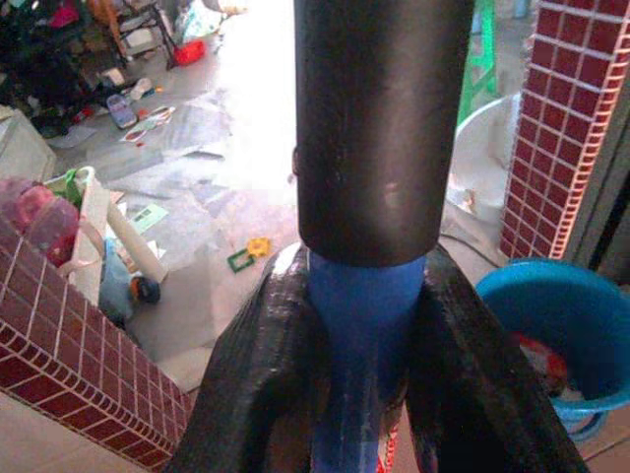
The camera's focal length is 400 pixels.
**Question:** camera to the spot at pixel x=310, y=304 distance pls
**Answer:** 66 millimeters

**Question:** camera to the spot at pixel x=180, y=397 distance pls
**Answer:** 869 millimeters

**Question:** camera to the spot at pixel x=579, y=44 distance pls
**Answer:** 605 millimeters

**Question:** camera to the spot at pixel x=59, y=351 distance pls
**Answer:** 520 millimeters

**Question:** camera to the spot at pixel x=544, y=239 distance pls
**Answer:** 855 millimeters

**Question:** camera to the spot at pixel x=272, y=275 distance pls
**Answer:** 73 millimeters

